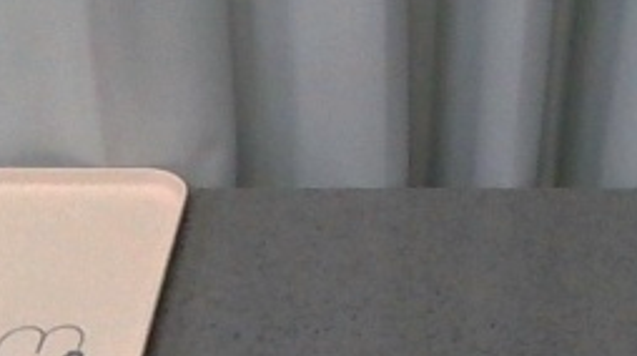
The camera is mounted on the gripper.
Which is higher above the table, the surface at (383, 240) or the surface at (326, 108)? the surface at (326, 108)
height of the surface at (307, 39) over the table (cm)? ~10.8 cm
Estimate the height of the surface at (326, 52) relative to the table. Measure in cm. ~10.0 cm
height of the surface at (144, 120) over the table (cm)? ~5.4 cm
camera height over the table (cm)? ~34.7 cm
